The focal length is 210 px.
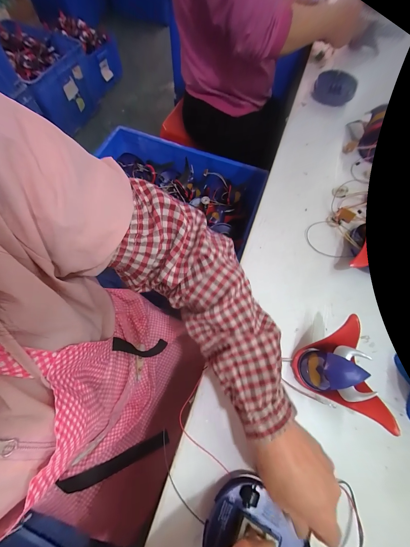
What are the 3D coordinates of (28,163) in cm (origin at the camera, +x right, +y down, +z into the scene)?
(-10.7, -6.7, 12.9)

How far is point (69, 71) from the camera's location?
1204mm

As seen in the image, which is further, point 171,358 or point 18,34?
point 18,34

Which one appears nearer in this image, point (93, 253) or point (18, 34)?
point (93, 253)

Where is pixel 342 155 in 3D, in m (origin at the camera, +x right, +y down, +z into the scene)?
(0.321, -0.277, 0.497)

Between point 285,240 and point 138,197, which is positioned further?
point 285,240

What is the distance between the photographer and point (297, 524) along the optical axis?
0.688ft

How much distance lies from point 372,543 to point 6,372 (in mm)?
428

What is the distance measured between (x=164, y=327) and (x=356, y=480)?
0.389m

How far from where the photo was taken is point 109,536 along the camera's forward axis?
1.254 feet

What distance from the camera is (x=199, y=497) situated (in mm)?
258

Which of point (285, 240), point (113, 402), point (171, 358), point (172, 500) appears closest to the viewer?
point (172, 500)

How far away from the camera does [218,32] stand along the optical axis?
0.578 meters

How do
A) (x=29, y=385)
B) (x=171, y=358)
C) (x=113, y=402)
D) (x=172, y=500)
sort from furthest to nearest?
(x=171, y=358) > (x=113, y=402) > (x=172, y=500) > (x=29, y=385)

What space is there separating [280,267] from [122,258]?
285mm

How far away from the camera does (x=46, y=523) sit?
1.702 ft

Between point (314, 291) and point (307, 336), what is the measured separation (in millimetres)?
81

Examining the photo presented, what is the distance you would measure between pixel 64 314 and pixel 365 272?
17.70 inches

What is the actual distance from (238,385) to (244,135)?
1.041 m

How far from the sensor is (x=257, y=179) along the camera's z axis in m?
0.653

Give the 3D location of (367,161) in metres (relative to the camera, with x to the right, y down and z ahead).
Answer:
(0.362, -0.251, 0.475)

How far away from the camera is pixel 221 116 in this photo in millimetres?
793

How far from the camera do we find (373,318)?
13.73 inches
